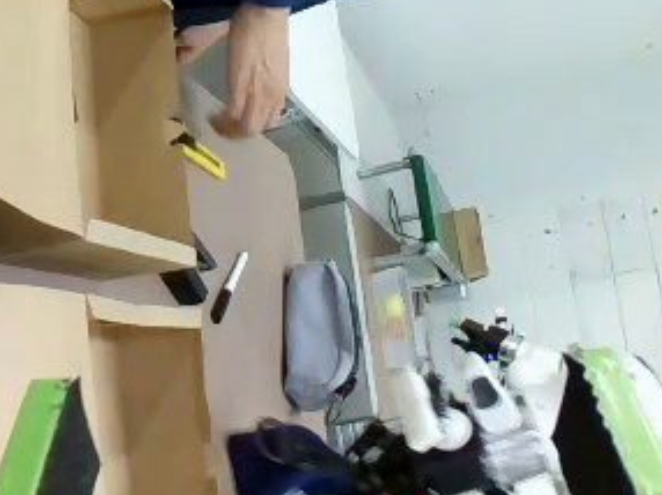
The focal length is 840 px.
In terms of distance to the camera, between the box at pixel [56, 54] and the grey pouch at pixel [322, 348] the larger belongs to the grey pouch.
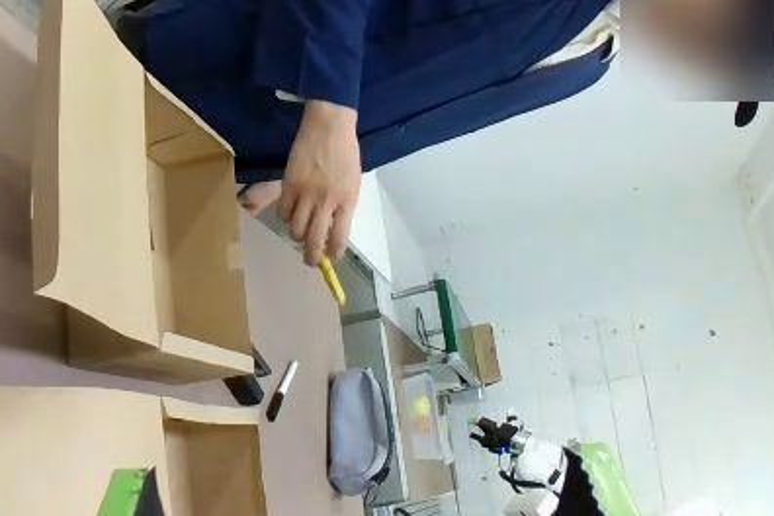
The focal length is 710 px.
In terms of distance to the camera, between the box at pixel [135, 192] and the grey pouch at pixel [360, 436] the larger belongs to the grey pouch.
